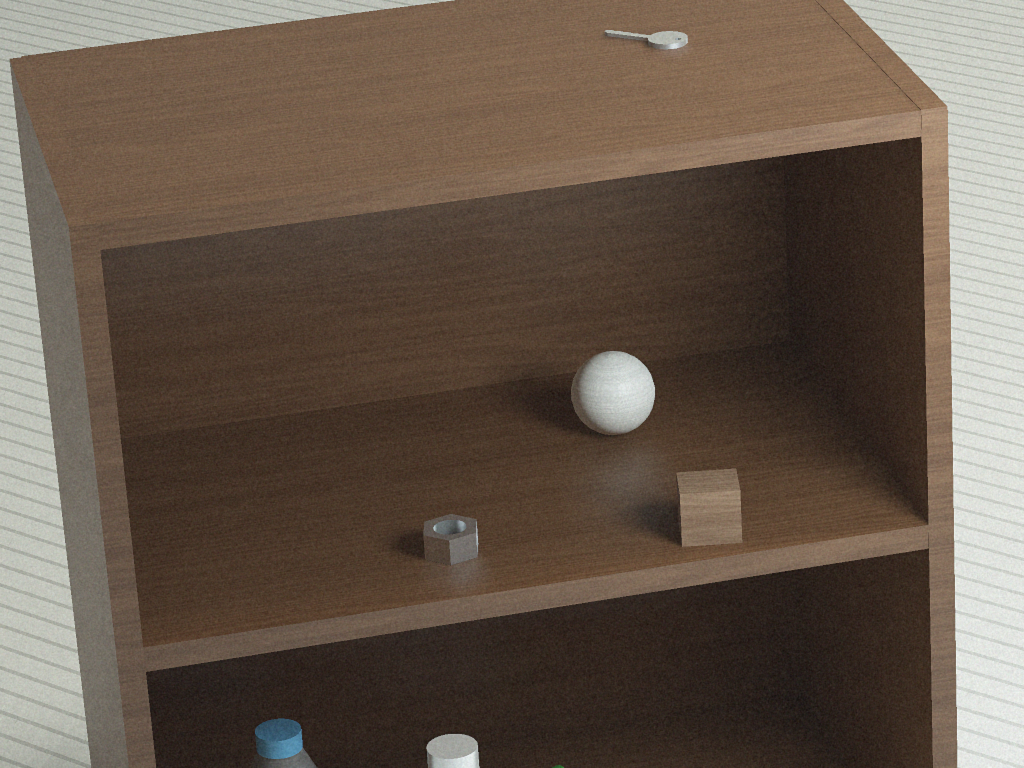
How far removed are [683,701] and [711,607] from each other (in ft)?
0.242

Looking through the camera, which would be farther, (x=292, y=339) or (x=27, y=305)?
(x=27, y=305)

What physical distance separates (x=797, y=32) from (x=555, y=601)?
38.4 cm

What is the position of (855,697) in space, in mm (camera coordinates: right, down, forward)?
(230, 209, 2698)

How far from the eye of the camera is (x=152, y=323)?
2624mm

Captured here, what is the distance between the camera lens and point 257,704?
275.0 centimetres

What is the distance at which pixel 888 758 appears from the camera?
263.7 centimetres

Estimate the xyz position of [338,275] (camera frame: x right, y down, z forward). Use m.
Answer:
(-0.113, -0.071, 2.640)

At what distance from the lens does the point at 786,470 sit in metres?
2.548

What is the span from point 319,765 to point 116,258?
40.6cm

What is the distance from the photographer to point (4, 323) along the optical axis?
3.578 metres

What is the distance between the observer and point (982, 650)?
9.567ft

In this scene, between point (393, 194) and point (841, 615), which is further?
point (841, 615)

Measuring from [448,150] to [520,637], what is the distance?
0.535m

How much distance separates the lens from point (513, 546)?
2472 mm

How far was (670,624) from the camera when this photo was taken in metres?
2.798

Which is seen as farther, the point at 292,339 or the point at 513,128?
the point at 292,339
